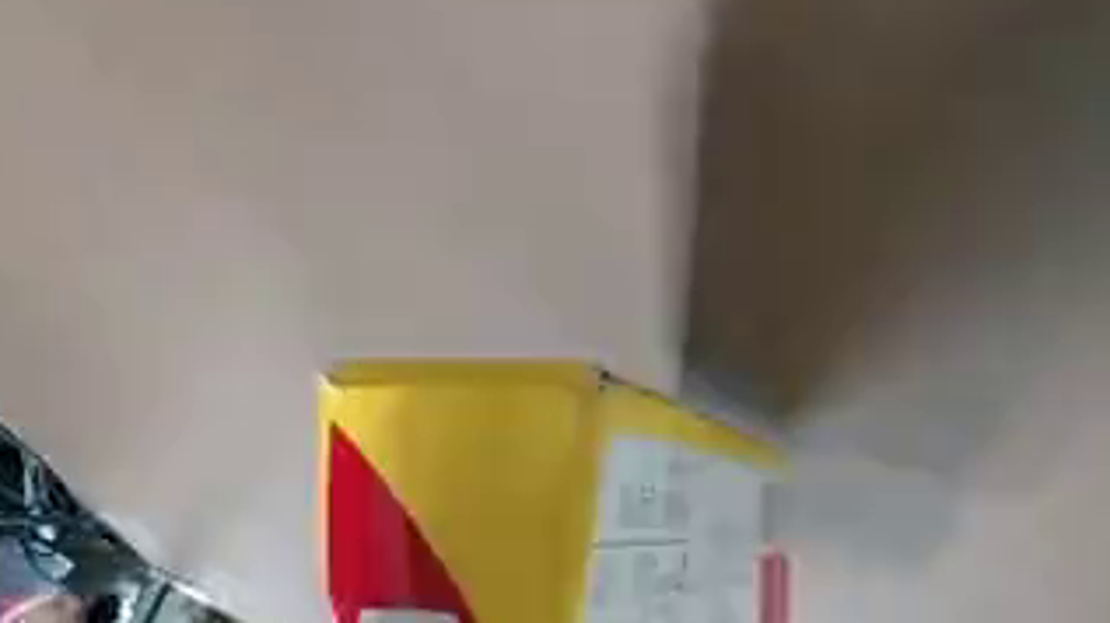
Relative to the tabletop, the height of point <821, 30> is 0 mm.
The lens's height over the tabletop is 119 mm.
